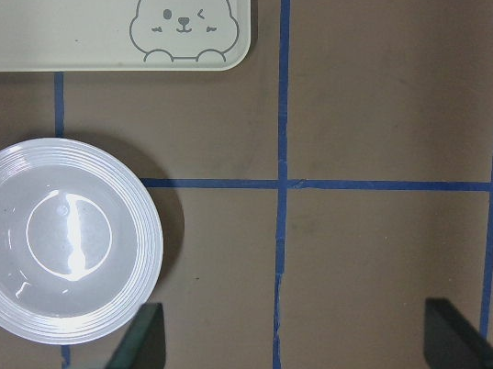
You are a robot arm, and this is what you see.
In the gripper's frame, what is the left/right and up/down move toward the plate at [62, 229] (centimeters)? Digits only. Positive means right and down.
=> (-23.2, 5.8)
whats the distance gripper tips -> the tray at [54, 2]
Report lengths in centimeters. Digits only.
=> 43.1
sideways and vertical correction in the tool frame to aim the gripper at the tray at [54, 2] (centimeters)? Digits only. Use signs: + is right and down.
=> (-23.0, -18.7)
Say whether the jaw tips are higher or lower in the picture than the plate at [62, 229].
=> lower
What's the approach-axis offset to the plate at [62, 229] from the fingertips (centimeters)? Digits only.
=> 31.0
